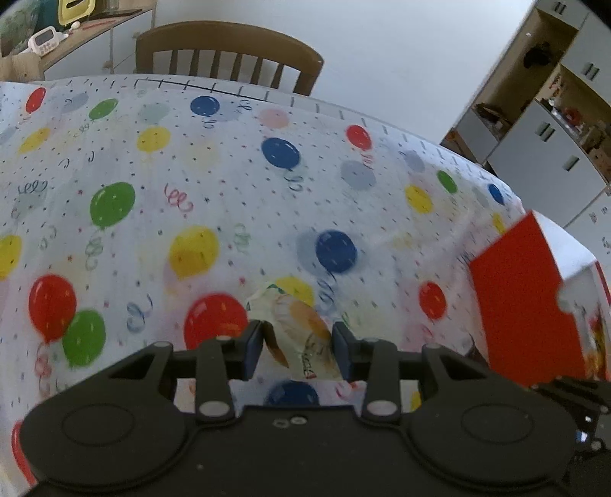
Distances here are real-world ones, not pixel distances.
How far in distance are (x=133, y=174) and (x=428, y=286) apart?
1.002 feet

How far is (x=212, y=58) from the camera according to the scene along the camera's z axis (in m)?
0.556

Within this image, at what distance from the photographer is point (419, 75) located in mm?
867

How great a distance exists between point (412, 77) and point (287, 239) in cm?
104.3

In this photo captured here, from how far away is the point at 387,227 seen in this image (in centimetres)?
28.5

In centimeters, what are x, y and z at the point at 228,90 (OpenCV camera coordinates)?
(-9.9, -23.8, 34.0)

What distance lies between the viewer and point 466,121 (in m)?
2.305

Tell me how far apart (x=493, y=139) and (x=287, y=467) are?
2849mm

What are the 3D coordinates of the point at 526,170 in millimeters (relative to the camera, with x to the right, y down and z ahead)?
(1796, -706, 1631)

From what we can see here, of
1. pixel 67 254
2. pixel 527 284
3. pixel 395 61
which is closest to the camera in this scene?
pixel 67 254

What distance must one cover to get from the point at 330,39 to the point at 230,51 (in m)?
0.454

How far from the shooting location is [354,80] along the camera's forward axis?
0.914 m

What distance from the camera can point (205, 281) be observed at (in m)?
0.198

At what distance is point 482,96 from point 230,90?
2.968m

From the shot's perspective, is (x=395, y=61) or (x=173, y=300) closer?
(x=173, y=300)

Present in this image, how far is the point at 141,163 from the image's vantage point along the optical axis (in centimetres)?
23.6

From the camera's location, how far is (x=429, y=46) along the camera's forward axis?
2.456ft

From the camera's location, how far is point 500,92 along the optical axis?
196.3cm

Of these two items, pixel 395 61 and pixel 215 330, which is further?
pixel 395 61

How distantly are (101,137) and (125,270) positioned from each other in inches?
7.18

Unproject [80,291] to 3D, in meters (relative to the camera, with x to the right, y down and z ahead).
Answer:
(-0.158, 0.023, 0.160)

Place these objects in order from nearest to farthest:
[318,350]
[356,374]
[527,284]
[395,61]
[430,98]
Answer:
[356,374]
[318,350]
[527,284]
[395,61]
[430,98]
